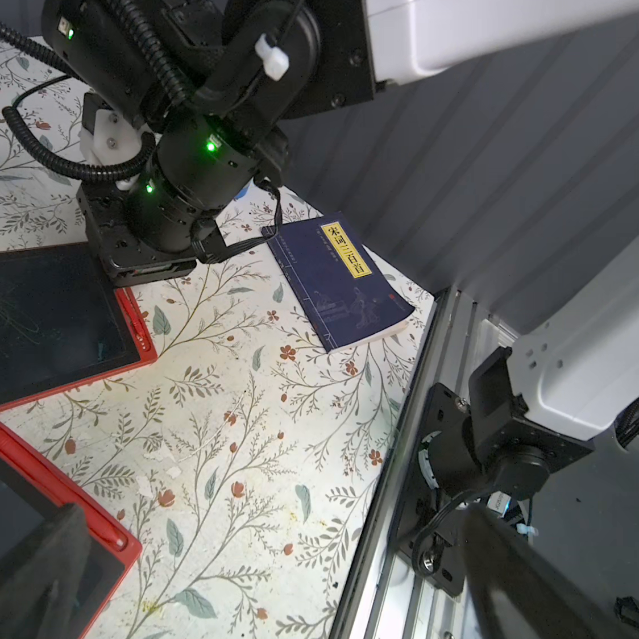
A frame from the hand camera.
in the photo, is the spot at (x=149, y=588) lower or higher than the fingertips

lower

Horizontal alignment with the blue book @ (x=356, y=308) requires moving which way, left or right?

right

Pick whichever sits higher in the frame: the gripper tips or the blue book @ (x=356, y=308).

the blue book @ (x=356, y=308)

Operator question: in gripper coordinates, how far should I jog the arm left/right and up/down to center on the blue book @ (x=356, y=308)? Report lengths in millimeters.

105 mm right, 130 mm down

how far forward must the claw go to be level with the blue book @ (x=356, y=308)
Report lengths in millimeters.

354 mm

